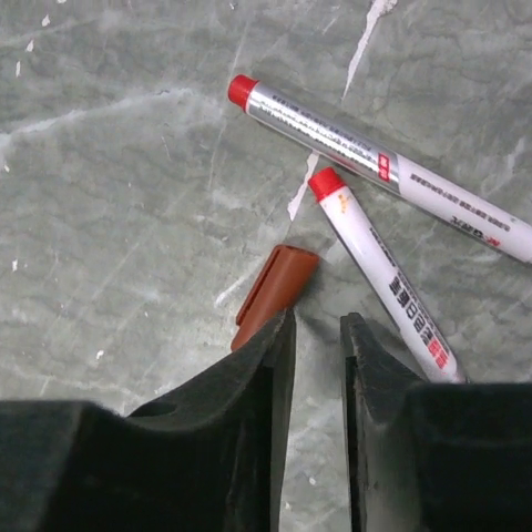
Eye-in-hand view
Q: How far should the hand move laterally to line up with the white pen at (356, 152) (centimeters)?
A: right: 1.1 cm
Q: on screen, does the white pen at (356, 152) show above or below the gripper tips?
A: above
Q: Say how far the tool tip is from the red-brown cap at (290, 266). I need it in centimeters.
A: approx. 2.0 cm
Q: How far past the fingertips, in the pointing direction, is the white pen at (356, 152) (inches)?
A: approx. 1.2 in
